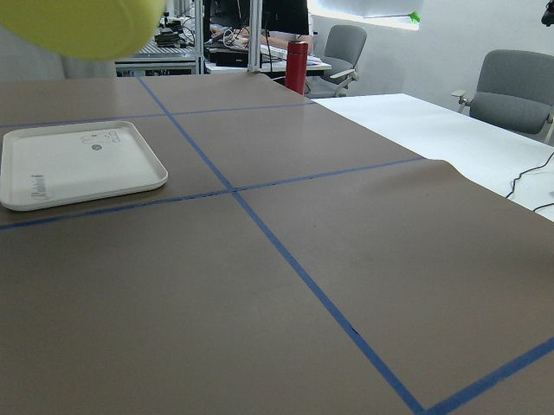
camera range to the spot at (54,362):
32 centimetres
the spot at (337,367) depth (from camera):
34 centimetres
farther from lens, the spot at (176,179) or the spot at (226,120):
the spot at (226,120)
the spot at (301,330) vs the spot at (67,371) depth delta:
5 centimetres
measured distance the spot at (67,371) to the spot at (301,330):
20 centimetres
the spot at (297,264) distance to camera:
46 centimetres
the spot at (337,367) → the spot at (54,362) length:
23 centimetres
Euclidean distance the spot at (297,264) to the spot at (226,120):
53 centimetres
